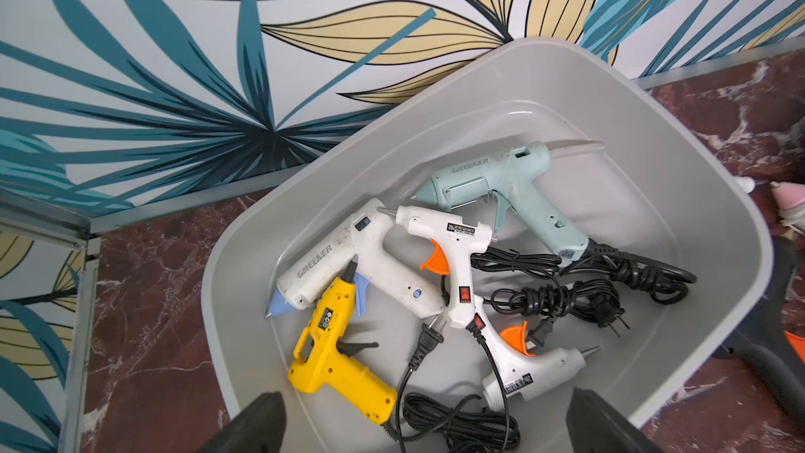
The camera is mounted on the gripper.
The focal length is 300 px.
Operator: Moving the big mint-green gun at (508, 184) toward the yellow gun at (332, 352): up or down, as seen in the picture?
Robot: down
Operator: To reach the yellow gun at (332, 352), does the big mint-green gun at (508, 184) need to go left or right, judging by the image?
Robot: left
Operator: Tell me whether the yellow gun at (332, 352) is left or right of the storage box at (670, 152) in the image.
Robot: left
